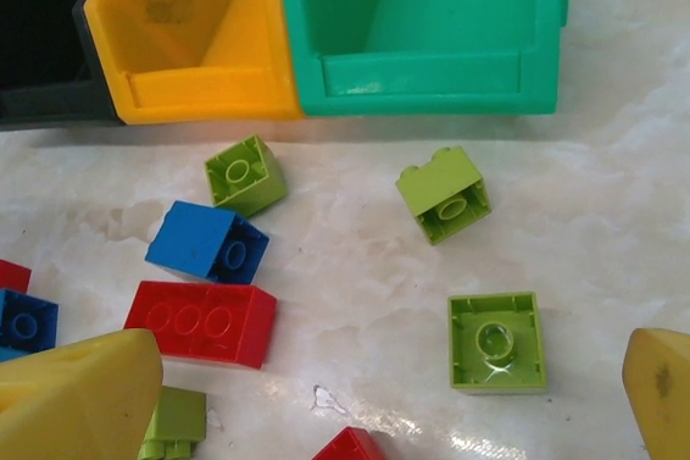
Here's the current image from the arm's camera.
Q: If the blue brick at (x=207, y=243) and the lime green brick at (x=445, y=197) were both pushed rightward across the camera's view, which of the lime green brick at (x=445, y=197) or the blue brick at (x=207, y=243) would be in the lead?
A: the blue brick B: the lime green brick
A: B
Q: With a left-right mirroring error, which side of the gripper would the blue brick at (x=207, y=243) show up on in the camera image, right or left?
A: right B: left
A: A
